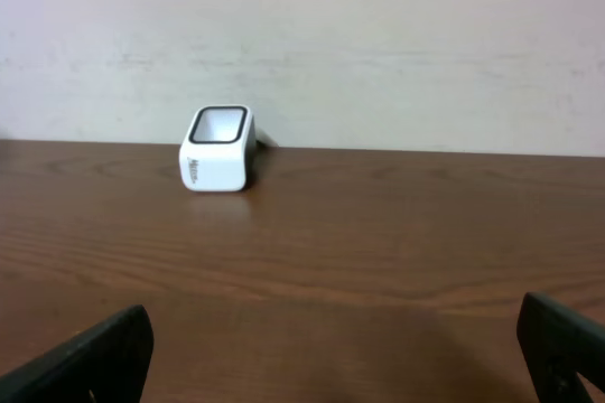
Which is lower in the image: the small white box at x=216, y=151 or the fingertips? the fingertips
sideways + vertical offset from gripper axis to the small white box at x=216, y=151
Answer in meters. 0.144 m left; 0.066 m down
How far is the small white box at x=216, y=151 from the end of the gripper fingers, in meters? 0.409 m
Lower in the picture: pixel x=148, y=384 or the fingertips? pixel x=148, y=384
